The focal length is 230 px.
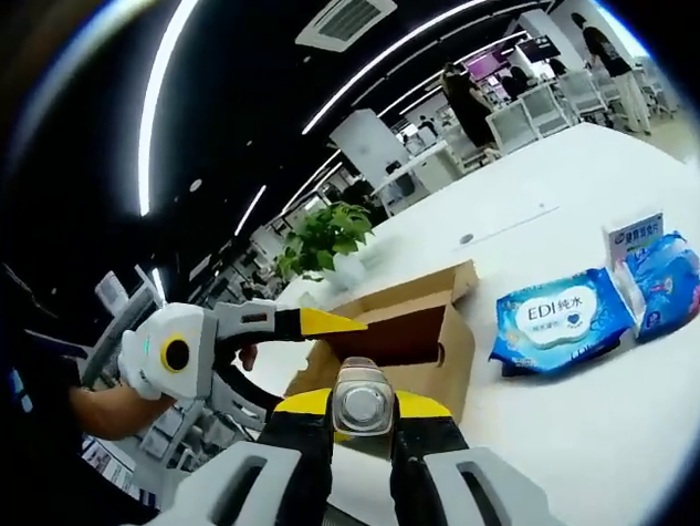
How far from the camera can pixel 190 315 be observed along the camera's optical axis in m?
0.140

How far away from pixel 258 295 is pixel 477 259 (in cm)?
623.5

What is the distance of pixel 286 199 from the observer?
6.304m

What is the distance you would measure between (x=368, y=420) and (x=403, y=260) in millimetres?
640

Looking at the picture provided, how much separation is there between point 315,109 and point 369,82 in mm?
1526

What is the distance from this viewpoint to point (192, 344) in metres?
0.135

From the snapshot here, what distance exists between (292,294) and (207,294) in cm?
571.3

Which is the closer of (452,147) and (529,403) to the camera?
(529,403)

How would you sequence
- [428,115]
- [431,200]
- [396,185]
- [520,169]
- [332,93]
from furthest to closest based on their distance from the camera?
[428,115] → [396,185] → [332,93] → [431,200] → [520,169]

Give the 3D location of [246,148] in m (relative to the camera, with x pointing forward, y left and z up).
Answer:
(3.543, 1.862, 2.065)

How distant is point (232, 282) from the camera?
604.7 centimetres

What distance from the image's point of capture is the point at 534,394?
0.163 meters

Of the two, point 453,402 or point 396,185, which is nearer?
point 453,402

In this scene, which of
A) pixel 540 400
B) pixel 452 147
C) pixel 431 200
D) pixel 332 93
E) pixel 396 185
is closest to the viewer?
pixel 540 400

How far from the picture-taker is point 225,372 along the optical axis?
0.160 metres

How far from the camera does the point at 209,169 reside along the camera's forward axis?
3.222 m

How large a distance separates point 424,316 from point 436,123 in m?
6.281

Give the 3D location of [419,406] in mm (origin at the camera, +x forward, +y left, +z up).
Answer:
(80, -28, -59)

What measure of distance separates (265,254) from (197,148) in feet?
12.997

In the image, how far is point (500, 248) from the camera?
403mm

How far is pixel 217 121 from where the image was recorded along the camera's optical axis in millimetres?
2443

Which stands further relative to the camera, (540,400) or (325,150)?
(325,150)

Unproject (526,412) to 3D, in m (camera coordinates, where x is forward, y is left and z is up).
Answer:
(0.154, -0.185, -0.153)
